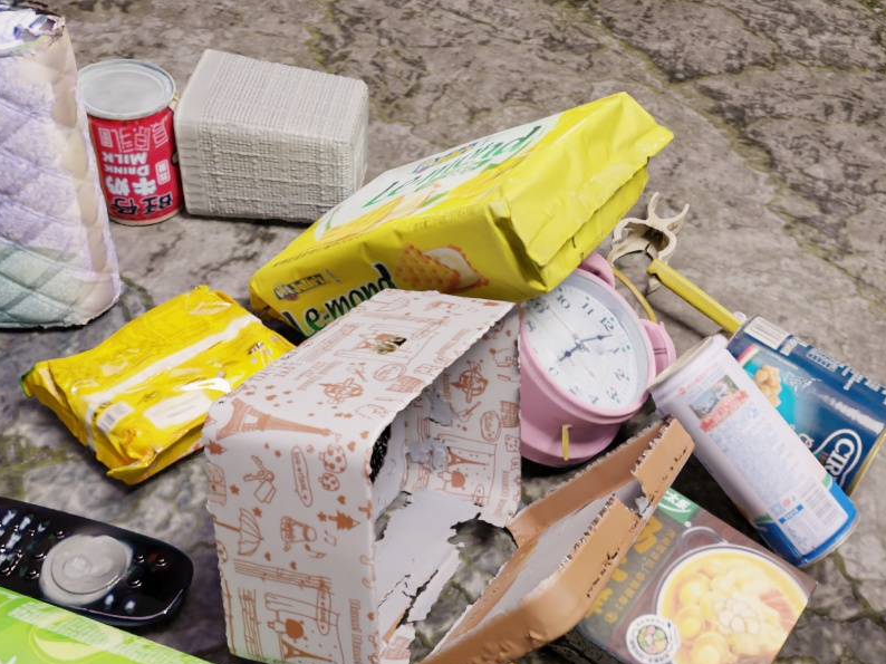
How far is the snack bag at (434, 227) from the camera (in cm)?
62.2
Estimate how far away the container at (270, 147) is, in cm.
71.9
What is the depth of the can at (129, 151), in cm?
69.0
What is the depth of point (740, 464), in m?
0.564
